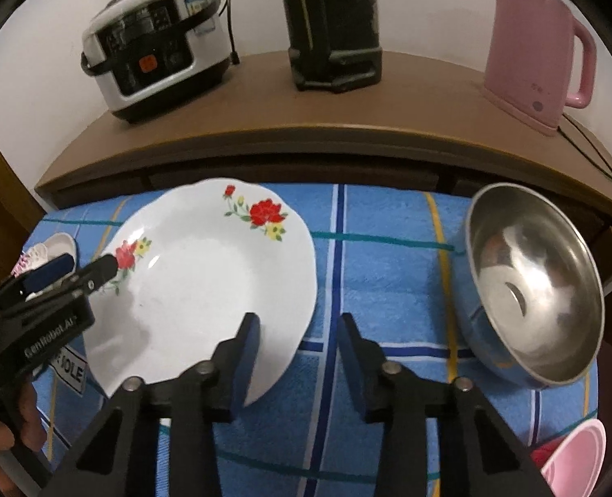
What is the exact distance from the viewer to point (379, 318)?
143mm

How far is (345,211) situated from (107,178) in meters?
0.324

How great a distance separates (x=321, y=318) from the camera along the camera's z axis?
0.483ft

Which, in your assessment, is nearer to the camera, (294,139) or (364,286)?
(364,286)

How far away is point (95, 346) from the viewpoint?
0.117m

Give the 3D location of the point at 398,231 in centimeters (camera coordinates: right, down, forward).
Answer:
(6.9, -1.3, 17.7)

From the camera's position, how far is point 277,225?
0.533ft

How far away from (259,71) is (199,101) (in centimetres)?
11.7

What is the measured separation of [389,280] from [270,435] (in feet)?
0.394

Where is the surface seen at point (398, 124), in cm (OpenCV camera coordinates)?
(8.0, -10.6, 18.6)

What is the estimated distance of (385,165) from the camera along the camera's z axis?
211mm

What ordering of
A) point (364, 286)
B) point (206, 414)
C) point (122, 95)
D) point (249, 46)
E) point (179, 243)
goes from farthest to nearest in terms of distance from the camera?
point (249, 46) > point (122, 95) > point (179, 243) > point (364, 286) > point (206, 414)

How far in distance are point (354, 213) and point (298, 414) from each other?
0.145 m

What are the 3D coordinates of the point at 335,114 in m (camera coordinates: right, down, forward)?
(0.027, -0.119, 0.200)

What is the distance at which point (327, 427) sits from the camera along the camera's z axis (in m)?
0.112

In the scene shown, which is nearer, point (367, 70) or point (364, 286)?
point (364, 286)

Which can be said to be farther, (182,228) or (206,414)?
(182,228)

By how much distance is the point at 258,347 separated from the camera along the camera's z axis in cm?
11.5

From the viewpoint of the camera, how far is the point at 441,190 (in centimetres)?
21.8

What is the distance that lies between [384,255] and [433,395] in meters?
0.111

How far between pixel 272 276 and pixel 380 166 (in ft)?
0.465

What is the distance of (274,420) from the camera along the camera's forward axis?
0.116 m

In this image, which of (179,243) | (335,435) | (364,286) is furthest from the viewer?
(179,243)
